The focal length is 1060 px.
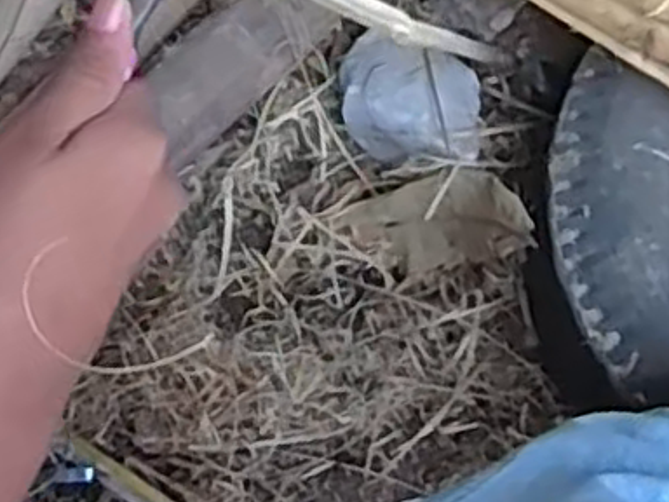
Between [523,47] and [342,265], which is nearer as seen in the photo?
[342,265]

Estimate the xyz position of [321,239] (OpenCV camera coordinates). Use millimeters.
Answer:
(-11, -9, 879)

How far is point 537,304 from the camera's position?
2.877ft

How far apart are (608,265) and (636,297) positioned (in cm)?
3.0

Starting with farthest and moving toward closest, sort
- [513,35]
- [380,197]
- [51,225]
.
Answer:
[513,35]
[380,197]
[51,225]

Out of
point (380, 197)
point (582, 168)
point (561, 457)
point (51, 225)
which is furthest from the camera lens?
point (380, 197)

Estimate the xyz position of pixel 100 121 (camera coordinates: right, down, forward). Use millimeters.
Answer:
(-72, -40, 321)

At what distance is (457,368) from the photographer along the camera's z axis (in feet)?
2.795

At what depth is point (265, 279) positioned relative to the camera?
0.879m

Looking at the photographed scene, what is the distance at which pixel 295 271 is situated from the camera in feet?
2.895

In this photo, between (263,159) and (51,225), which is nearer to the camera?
(51,225)

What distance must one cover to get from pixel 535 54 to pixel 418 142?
0.170m

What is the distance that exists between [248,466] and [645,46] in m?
0.434

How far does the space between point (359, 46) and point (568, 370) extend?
0.321 m

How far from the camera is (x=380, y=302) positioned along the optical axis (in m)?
0.876

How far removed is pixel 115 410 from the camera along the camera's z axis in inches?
33.12

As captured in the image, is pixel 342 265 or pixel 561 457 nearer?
pixel 561 457

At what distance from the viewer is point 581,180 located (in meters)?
0.781

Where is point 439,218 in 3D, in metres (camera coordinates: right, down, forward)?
(0.086, -0.026, 0.872)

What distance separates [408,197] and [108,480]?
33.2cm

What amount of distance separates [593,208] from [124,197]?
508mm

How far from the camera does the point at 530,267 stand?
0.884 m

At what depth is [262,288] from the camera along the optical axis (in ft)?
2.875
